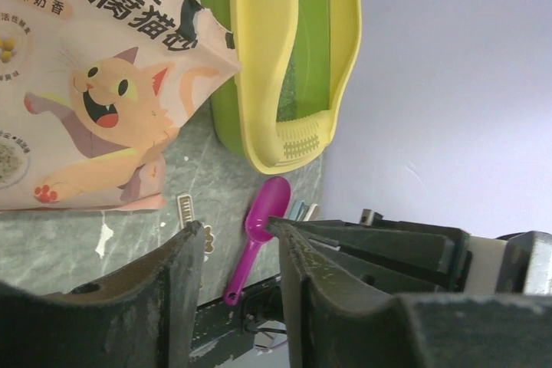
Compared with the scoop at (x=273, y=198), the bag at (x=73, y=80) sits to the left in the photo.
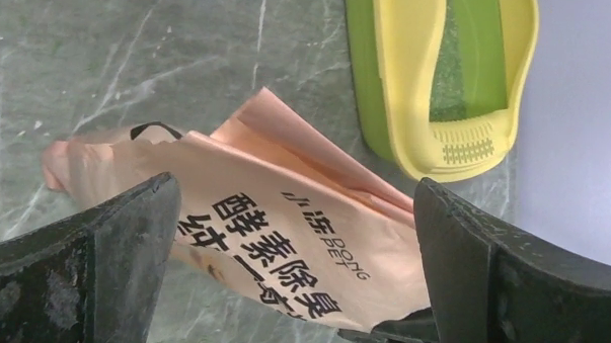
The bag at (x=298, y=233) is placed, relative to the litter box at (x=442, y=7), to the left in this shot.
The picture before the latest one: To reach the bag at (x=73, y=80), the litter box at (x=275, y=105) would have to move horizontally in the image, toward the left.
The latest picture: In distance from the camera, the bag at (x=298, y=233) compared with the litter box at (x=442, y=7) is closer.
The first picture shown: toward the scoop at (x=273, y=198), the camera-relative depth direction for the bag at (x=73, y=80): farther
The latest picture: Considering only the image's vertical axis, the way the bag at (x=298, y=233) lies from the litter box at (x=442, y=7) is down.
